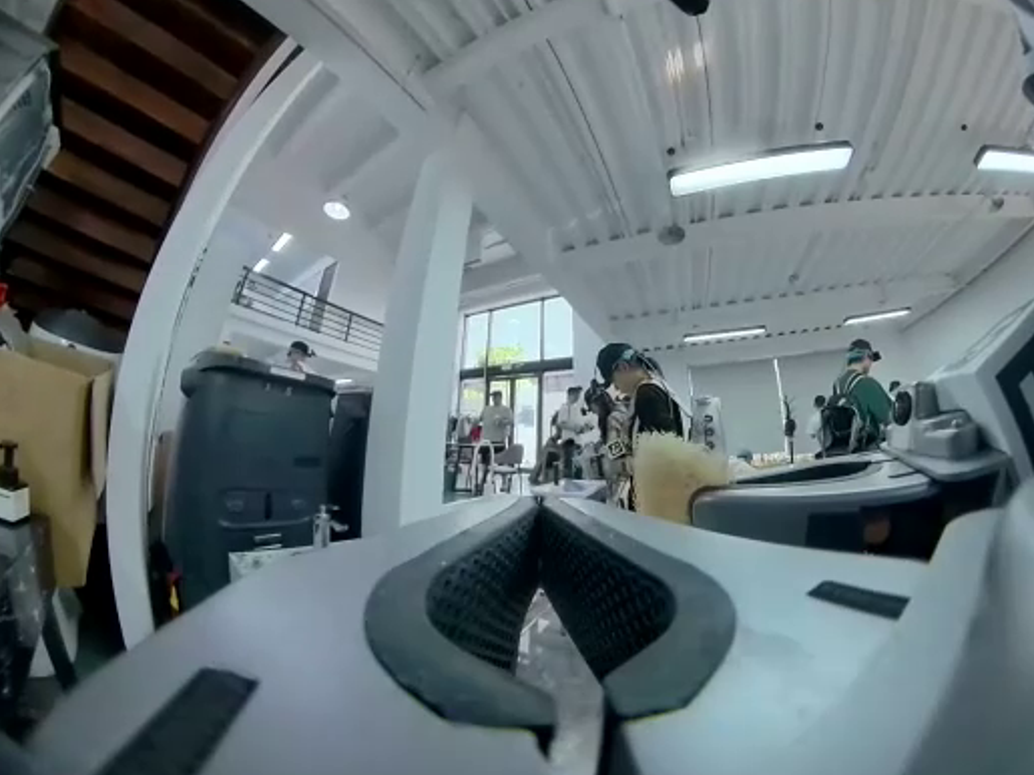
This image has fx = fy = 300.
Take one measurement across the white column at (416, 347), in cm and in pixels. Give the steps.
True size: about 33.1 cm
Endpoints: (381, 344), (455, 352)
Size in pixels = sqrt((455 - 381)^2 + (352 - 344)^2) = 74 px
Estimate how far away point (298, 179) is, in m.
2.24
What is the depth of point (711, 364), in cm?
436.4
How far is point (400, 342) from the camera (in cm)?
122.0
